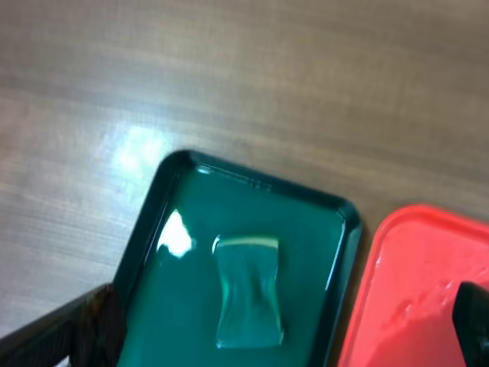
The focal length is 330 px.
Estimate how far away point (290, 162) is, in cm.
34.1
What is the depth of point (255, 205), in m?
0.324
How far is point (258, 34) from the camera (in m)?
0.370
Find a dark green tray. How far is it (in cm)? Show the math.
Location: (231, 202)
Edge pixels: (125, 250), (340, 308)
Size in the image = sqrt((340 - 125)^2 + (308 - 250)^2) = 223 px
Physical size ≈ 20.1 cm
Distance from the camera = focal length * physical size / size in the image = 330 * 20.1 / 223 = 29.7 cm
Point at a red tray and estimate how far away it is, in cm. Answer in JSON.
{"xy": [435, 249], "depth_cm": 32.6}
